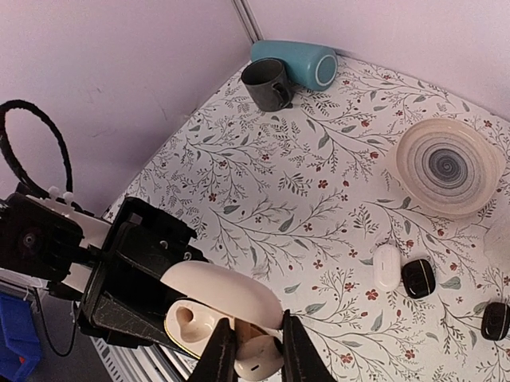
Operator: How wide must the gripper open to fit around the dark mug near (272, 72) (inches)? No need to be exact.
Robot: Best guess: 3 in.
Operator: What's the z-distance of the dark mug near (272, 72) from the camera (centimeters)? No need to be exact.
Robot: 53 cm from the camera.
